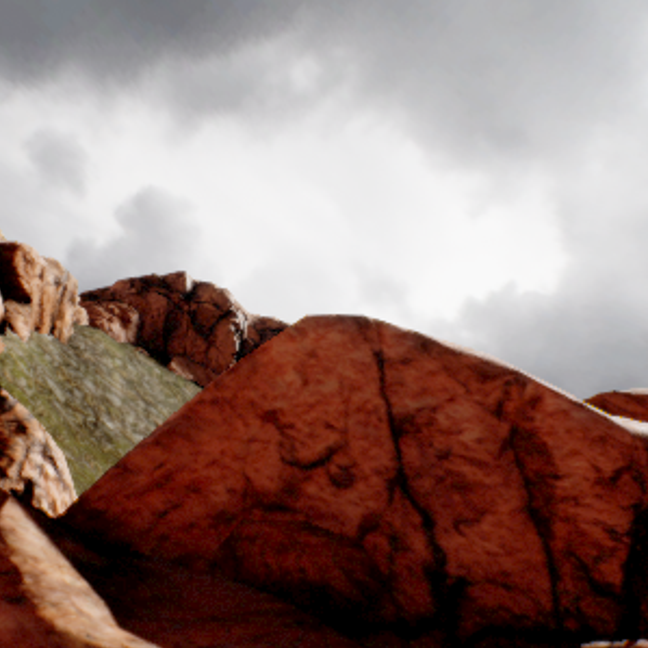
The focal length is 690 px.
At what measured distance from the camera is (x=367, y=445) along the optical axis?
852 inches

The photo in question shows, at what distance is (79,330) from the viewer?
60.0 meters

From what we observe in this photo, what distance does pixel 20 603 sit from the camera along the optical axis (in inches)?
430

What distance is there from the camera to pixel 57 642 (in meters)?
10.5

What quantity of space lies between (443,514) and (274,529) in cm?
478

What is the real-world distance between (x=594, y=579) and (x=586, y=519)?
1487mm

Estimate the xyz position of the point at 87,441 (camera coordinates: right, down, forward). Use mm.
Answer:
(-14732, 7284, 41620)

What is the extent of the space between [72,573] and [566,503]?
42.4ft

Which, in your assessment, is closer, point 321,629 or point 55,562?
point 55,562

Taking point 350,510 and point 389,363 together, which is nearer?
point 350,510

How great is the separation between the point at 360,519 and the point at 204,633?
27.8ft

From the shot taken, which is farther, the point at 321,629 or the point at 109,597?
the point at 321,629

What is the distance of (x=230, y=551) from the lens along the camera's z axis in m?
19.3

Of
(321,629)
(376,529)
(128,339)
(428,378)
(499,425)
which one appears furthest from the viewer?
(128,339)

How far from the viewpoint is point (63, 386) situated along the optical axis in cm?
4554

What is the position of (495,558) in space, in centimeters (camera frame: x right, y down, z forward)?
(441, 620, 1922)

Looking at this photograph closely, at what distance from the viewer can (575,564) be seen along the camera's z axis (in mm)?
18562

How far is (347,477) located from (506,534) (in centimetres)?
455

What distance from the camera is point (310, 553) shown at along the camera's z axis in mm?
19133

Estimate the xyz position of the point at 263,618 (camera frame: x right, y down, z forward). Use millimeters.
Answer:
(-1263, 5848, 13821)

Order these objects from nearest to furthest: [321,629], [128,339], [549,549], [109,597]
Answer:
[109,597], [321,629], [549,549], [128,339]

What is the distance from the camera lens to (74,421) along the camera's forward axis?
42519mm

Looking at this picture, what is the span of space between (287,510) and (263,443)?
2.21 m
